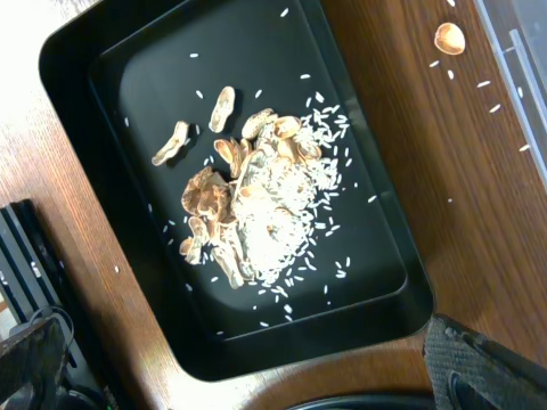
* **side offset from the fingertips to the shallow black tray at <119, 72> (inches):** 3.8 left
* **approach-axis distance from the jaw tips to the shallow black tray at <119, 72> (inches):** 8.8
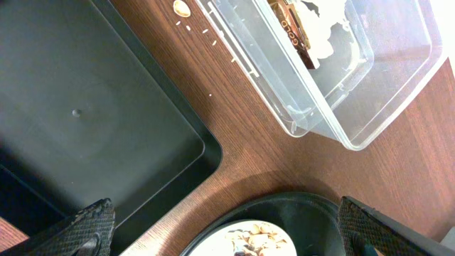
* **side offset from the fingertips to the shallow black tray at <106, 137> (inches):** 5.2 left
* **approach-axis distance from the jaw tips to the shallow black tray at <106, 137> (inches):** 5.8
